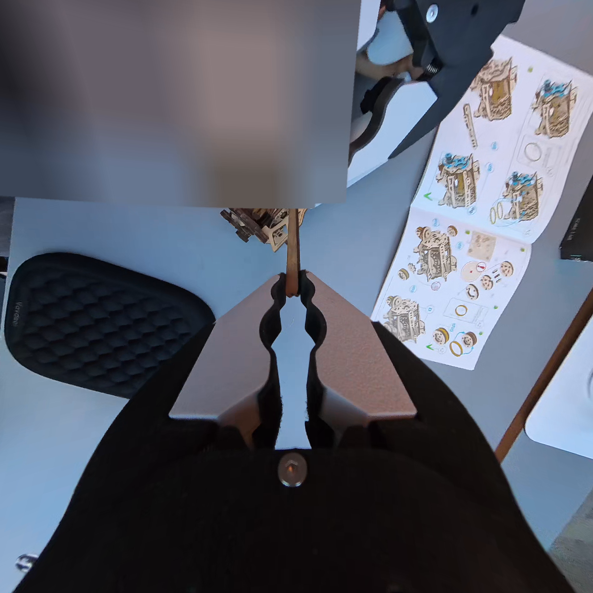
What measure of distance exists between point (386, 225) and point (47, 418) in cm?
41.4

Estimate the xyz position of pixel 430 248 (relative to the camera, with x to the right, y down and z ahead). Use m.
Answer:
(0.136, -0.049, 0.252)

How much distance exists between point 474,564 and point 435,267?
0.848 ft

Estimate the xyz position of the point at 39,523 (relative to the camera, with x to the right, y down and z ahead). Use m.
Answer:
(-0.310, 0.273, 0.299)

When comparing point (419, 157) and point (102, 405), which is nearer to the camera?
point (419, 157)

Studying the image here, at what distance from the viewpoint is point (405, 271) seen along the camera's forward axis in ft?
0.84

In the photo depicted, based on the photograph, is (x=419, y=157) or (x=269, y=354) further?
(x=419, y=157)

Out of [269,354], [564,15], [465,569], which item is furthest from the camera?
[564,15]

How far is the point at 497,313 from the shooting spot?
278mm

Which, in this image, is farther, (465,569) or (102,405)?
(102,405)

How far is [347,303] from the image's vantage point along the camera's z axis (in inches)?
4.22

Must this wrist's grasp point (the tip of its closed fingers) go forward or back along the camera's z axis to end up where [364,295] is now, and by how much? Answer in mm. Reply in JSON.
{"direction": "forward", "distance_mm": 112}

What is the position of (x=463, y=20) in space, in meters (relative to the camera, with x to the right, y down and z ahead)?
(0.086, -0.143, 0.129)

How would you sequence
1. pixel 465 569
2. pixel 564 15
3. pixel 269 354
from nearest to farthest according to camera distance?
1. pixel 465 569
2. pixel 269 354
3. pixel 564 15

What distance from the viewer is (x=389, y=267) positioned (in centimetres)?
26.0

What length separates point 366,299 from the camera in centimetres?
26.6

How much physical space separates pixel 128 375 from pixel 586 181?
501 mm

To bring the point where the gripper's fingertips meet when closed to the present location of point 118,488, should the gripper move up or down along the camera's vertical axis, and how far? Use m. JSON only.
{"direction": "down", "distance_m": 0.052}

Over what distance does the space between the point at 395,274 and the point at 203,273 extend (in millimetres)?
195

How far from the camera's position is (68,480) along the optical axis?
28.9cm

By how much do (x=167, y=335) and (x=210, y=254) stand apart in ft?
0.29

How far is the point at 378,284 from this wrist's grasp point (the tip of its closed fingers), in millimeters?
141

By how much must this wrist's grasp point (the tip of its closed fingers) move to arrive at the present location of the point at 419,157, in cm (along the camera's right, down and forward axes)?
(11.9, -11.9, 8.4)

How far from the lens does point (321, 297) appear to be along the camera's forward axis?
0.362 feet

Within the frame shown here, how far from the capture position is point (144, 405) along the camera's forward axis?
0.218 feet

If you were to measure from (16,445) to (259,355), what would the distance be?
0.38 metres

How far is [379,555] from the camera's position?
1.57 inches
